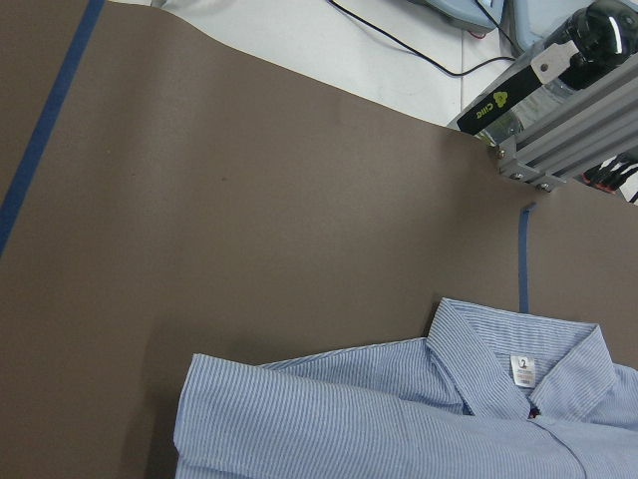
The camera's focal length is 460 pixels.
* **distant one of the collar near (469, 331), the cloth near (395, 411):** the collar
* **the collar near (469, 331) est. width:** 9.0 centimeters
